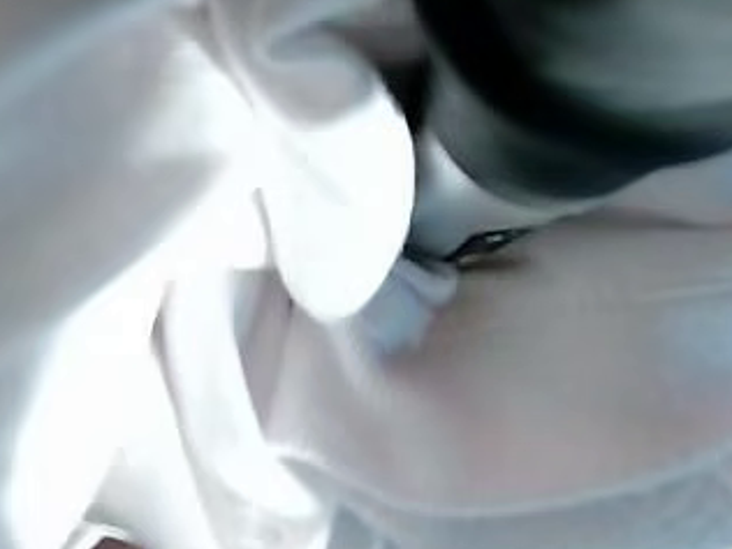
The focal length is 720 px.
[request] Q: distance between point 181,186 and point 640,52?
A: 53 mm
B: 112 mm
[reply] A: 53 mm
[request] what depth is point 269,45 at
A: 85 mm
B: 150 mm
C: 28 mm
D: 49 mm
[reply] A: 85 mm
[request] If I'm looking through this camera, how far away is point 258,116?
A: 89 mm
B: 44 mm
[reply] A: 89 mm
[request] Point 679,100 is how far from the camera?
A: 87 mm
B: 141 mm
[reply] A: 87 mm
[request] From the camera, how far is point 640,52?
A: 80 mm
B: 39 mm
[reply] A: 80 mm
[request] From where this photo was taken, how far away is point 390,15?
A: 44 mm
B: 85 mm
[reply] B: 85 mm
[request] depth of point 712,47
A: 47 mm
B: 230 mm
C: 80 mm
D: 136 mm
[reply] C: 80 mm
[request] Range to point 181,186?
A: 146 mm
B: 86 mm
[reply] B: 86 mm
